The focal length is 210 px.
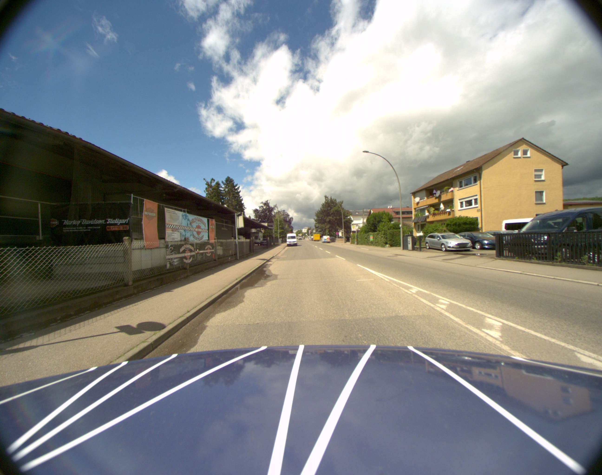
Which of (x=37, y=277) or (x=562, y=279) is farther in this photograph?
(x=37, y=277)

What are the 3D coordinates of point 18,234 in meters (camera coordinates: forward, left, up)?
(7.54, 10.12, 0.18)

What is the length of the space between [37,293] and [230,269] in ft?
21.2

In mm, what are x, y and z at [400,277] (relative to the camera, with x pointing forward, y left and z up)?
(8317, -3874, -1472)

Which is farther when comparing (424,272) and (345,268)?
(345,268)

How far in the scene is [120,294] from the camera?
207 inches

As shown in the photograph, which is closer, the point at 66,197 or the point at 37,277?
the point at 37,277

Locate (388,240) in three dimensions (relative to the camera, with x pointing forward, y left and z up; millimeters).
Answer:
(25190, -10346, -114)

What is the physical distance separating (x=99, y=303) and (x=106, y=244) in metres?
3.10

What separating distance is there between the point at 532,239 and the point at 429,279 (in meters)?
6.41

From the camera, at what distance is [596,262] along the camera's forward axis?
7492 mm

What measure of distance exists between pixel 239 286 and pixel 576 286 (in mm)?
10680

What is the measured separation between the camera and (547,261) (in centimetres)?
1047

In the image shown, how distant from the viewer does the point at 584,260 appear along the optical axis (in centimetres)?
853

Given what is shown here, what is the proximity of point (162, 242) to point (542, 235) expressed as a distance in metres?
16.1

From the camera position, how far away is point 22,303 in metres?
4.93

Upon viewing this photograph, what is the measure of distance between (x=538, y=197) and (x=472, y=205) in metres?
6.19

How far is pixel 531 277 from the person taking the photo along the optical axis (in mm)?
7596

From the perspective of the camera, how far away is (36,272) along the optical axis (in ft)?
21.3

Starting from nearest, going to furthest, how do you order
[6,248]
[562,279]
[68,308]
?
[68,308]
[6,248]
[562,279]

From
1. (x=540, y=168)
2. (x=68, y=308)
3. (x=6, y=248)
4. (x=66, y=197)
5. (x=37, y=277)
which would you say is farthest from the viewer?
(x=540, y=168)

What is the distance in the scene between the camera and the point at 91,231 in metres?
6.77

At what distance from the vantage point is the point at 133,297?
5569mm
